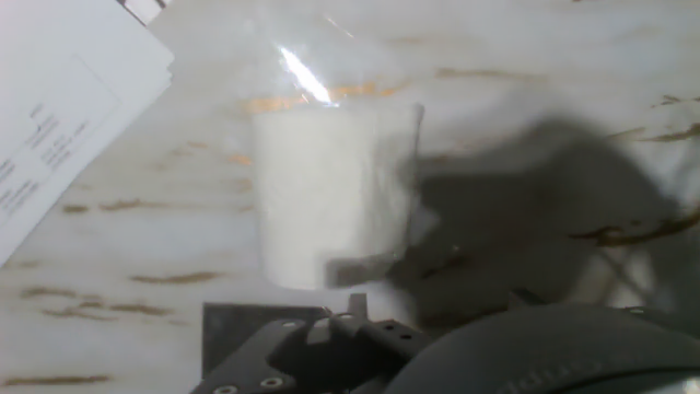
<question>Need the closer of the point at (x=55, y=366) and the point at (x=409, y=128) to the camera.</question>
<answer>the point at (x=409, y=128)</answer>
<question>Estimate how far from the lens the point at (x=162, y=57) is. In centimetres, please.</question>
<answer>36.9 cm</answer>
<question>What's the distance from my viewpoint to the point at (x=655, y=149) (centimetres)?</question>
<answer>38.7 cm</answer>
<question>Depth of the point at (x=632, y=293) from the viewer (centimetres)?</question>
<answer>40.4 cm</answer>
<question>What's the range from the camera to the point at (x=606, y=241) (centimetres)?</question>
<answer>39.7 cm</answer>
